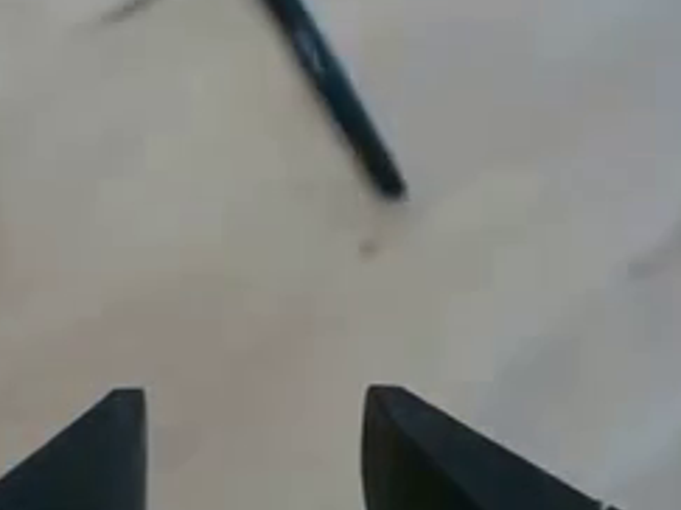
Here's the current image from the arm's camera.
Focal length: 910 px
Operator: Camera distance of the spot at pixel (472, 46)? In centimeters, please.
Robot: 25.8 centimeters.
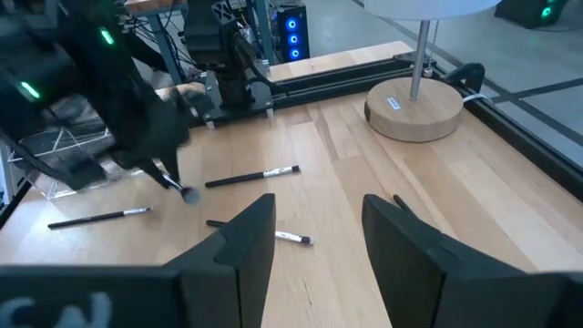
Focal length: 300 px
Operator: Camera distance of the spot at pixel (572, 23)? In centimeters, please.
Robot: 256.9 centimeters.
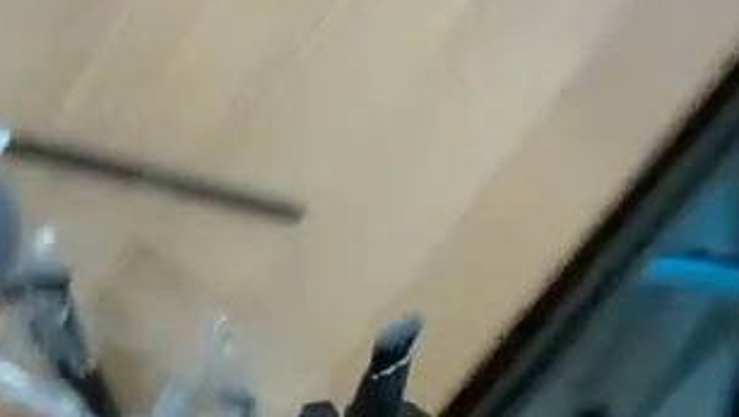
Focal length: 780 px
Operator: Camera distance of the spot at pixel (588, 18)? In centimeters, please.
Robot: 29.5 centimeters.
